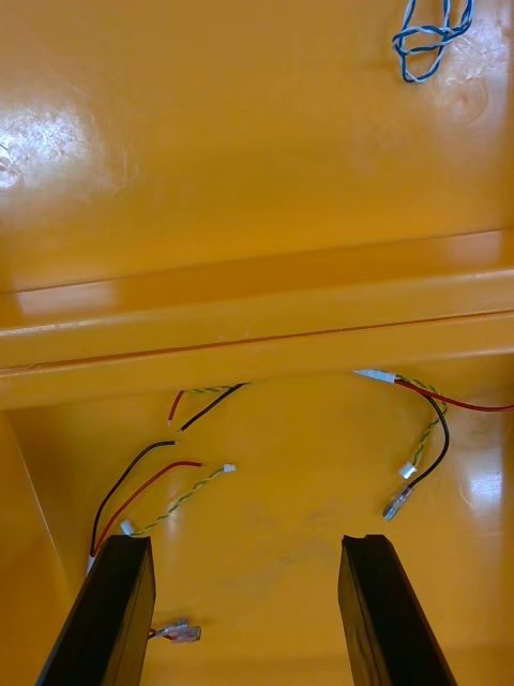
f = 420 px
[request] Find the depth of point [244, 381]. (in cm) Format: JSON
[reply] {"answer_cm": 15.2}
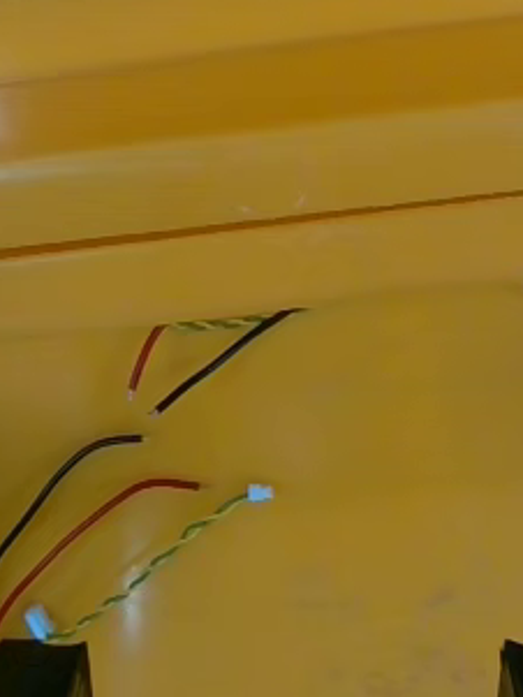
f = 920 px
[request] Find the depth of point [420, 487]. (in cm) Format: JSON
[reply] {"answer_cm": 24.1}
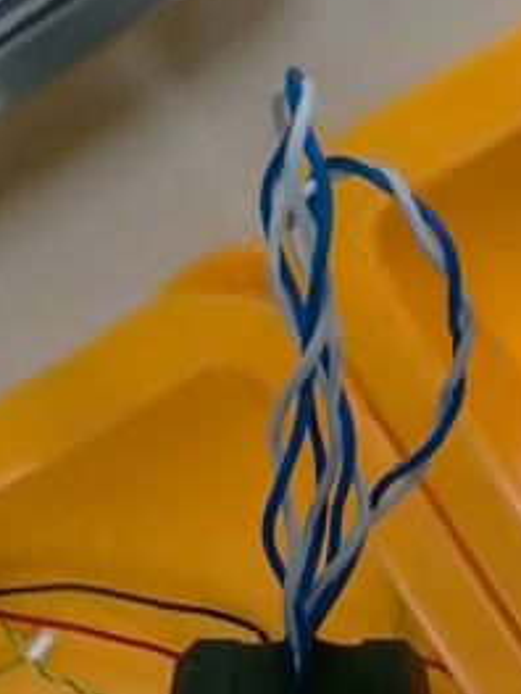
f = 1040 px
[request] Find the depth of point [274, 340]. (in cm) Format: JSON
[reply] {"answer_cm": 19.6}
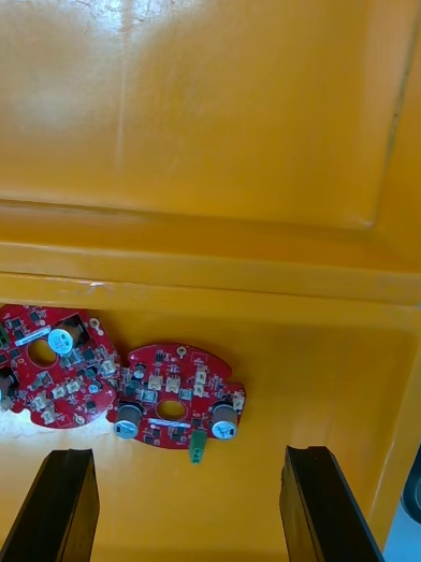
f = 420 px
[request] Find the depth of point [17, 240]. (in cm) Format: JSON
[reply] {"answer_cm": 18.4}
